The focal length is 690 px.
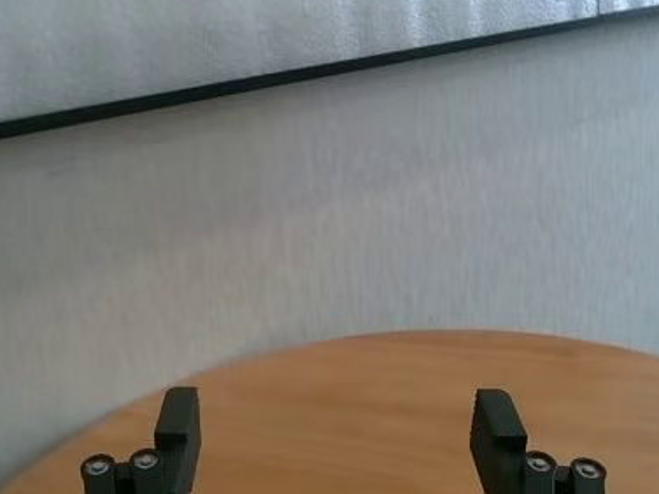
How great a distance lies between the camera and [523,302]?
2.973 ft

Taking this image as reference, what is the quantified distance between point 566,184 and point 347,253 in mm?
376

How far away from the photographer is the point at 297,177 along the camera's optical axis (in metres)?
0.643

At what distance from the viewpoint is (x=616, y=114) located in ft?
3.162

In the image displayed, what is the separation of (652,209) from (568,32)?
35.9cm

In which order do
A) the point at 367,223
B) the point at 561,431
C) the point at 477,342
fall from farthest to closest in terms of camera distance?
1. the point at 367,223
2. the point at 477,342
3. the point at 561,431

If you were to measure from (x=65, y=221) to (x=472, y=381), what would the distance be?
339 mm

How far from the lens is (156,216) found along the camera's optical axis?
1.840 ft

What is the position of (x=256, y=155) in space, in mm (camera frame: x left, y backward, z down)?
(65, -611, -82)

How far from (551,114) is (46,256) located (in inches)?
24.97

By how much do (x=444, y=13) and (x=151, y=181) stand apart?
347 millimetres

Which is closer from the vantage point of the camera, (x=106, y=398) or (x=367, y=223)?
(x=106, y=398)

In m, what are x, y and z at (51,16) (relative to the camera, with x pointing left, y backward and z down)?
(0.191, -0.458, -0.158)

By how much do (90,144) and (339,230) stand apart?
10.47 inches

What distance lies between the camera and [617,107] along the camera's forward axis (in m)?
0.964

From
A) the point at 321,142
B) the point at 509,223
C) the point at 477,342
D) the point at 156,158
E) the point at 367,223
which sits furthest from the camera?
the point at 509,223

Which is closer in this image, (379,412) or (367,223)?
(379,412)

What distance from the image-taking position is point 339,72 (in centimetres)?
62.2

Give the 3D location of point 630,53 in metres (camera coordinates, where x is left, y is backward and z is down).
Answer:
(-0.412, -0.957, -0.266)

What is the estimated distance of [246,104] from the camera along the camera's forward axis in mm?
594

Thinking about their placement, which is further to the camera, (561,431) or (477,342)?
(477,342)

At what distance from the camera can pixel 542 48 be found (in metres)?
0.836

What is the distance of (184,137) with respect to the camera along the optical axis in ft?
1.848
